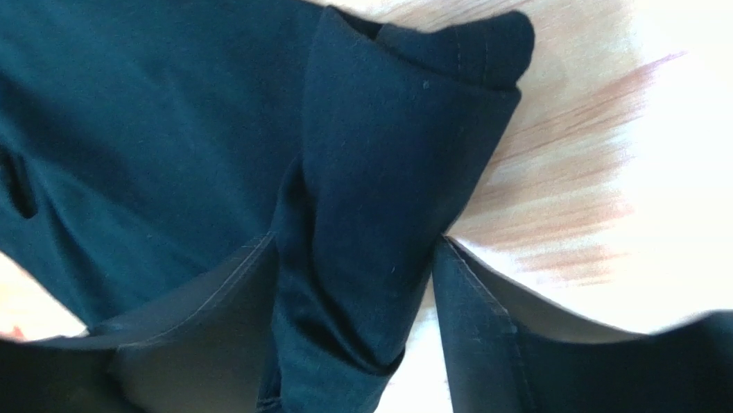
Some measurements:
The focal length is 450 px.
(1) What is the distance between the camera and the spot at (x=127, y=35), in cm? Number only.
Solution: 18.0
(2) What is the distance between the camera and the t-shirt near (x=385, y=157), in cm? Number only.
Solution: 12.8
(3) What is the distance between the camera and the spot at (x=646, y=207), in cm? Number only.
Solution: 12.9
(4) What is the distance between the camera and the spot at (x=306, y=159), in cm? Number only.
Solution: 15.2
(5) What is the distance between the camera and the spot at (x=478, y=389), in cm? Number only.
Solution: 9.3
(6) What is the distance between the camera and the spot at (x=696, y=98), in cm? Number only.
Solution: 11.6
